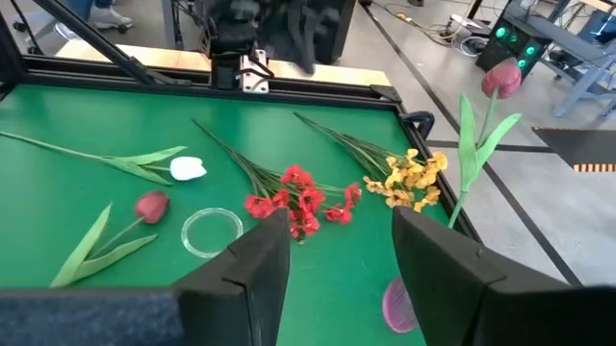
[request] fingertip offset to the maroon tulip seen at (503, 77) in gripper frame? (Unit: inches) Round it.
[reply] Head 7 inches to the right, 1 inch up and 9 inches forward.
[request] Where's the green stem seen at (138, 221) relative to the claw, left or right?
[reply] Left!
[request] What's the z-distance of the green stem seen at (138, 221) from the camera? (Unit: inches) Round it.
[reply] Depth: 15 inches.
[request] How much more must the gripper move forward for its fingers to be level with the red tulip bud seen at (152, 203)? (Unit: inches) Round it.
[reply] 10 inches.
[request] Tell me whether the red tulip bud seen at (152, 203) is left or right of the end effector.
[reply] I'm going with left.
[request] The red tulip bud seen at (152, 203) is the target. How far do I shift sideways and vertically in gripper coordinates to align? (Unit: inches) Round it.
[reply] The sideways and vertical offset from the gripper's axis to the red tulip bud seen at (152, 203) is 8 inches to the left and 5 inches down.
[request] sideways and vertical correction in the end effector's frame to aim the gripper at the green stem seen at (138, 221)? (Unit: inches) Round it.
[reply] The in-plane displacement from the gripper axis to the green stem seen at (138, 221) amounts to 9 inches to the left and 6 inches down.
